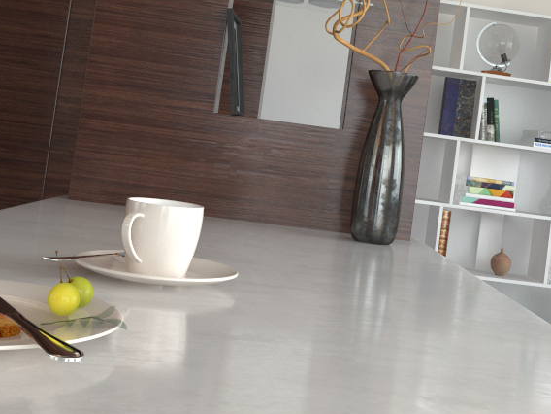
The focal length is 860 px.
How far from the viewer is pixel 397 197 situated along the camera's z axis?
605 centimetres

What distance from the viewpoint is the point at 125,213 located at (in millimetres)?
967

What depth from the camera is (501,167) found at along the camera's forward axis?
4.77m

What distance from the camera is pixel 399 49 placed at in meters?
1.68

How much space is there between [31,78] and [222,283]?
7.40 ft

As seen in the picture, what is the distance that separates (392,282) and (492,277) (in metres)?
3.50

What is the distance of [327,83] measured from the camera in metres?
4.77

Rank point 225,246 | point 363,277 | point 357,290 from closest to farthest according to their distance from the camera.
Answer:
point 357,290, point 363,277, point 225,246

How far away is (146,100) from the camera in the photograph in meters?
1.83

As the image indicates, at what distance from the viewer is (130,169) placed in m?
1.84

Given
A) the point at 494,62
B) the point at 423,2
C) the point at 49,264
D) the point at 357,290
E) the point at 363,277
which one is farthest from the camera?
the point at 494,62

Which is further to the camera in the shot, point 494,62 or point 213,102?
point 494,62

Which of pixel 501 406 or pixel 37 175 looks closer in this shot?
pixel 501 406

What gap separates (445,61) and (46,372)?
4415mm

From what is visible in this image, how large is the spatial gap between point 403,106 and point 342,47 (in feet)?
9.85

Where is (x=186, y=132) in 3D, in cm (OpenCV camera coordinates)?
(-19, -16, 183)

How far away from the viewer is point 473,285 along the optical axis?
1.26m

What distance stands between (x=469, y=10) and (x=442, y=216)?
3.65ft

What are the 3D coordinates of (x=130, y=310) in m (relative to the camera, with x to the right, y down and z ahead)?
(-0.13, 0.09, 0.81)

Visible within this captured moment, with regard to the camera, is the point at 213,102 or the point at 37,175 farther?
the point at 37,175

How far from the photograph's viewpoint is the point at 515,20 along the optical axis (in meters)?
4.63

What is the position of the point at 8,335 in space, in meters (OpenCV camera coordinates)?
(-0.19, 0.09, 0.64)

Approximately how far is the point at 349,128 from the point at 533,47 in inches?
130
